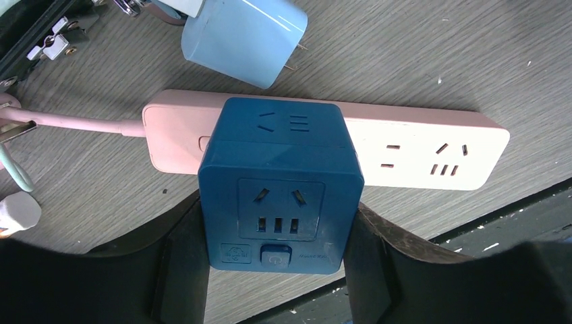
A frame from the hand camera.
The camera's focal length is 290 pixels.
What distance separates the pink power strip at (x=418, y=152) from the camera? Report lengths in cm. 16 cm, roughly.
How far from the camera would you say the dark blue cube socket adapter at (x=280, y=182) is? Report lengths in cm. It's 10 cm away.
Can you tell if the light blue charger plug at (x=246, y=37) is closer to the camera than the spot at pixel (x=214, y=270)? Yes.
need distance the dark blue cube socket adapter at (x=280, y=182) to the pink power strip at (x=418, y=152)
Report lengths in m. Around 0.10 m, point to point.
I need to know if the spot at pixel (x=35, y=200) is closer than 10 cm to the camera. No.
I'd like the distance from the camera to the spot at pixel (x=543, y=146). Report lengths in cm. Roughly 20 cm from the viewpoint.
